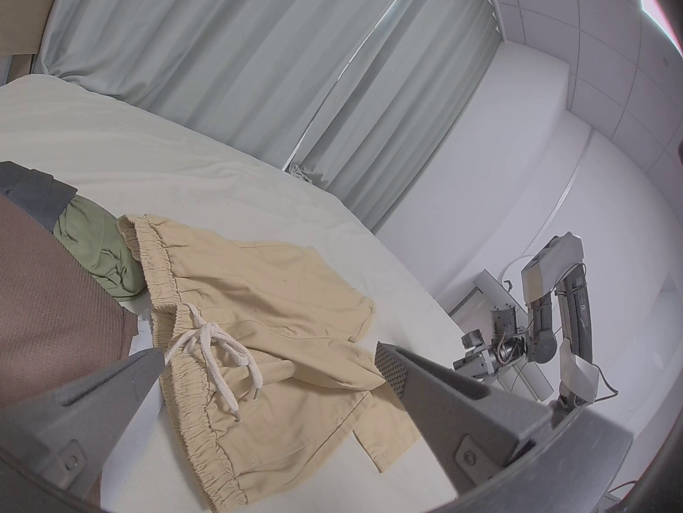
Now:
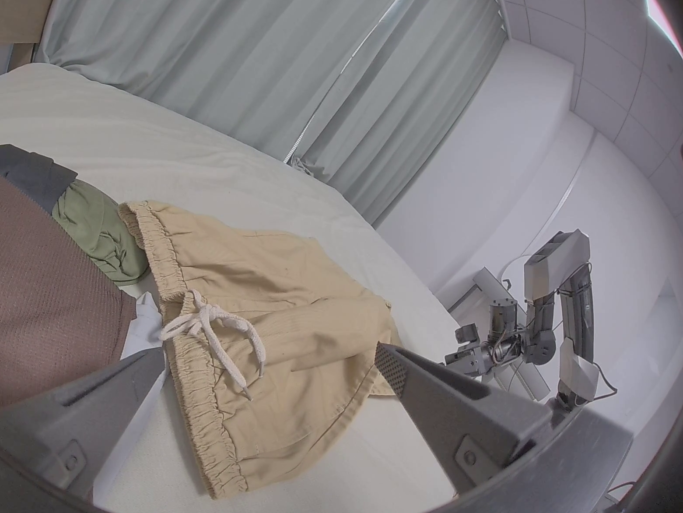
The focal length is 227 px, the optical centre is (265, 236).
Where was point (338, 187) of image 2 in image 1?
[337, 193]
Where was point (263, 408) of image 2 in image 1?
[257, 422]
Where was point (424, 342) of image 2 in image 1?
[424, 346]
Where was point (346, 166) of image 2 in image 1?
[345, 172]
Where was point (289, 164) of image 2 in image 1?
[288, 171]
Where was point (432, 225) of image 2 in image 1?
[432, 229]
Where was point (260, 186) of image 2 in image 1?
[259, 195]
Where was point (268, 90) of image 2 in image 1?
[266, 98]
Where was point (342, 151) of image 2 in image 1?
[340, 158]
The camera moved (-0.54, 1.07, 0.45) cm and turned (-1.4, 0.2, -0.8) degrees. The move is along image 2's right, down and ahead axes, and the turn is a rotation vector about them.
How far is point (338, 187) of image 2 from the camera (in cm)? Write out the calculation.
Match in image 1: (337, 193)
Lens distortion: small
With the camera's turn undone = (337, 193) rotated by (1.4, -0.2, 0.8) degrees = (337, 188)
Disparity in x = 337 - 338 = -1 px, too small to triangulate
Estimated depth ≈ 175.2 cm
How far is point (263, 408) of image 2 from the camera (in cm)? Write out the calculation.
Match in image 1: (257, 422)
Lens distortion: too large to triangulate
Estimated depth ≈ 18.7 cm
